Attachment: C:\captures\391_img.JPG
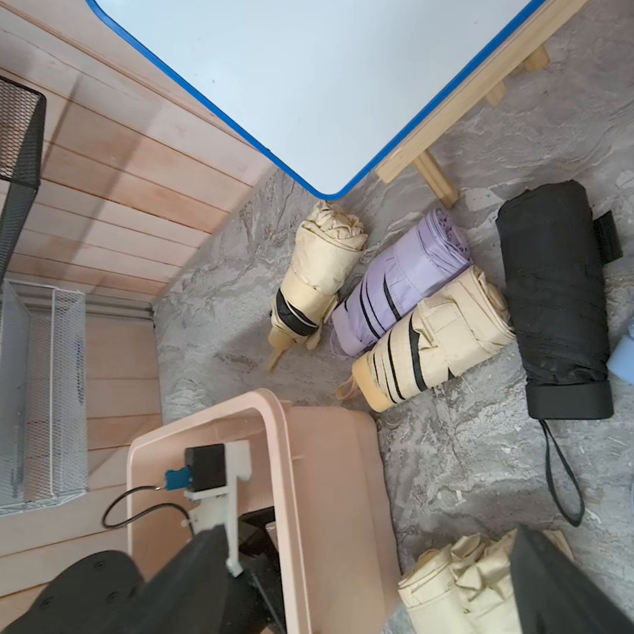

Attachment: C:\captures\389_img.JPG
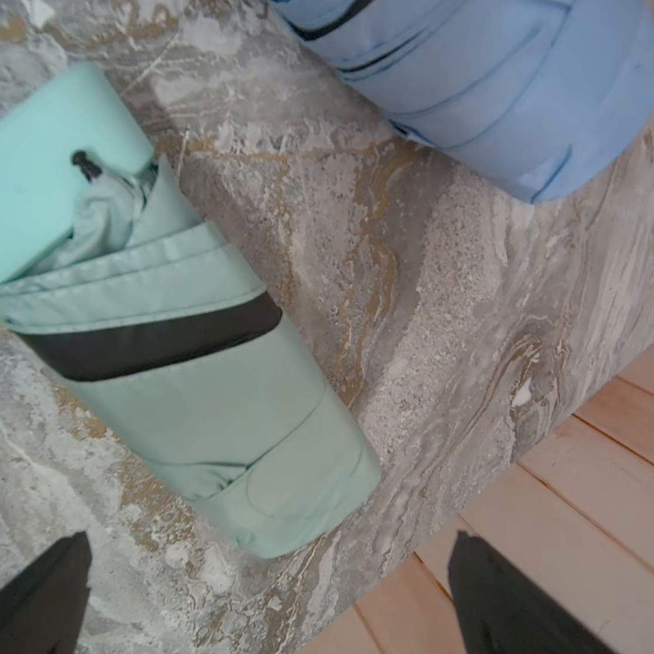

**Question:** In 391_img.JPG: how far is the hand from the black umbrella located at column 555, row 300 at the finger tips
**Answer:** Approx. 8.8 in

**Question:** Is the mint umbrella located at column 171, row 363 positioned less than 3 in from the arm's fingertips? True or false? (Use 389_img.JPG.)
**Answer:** True

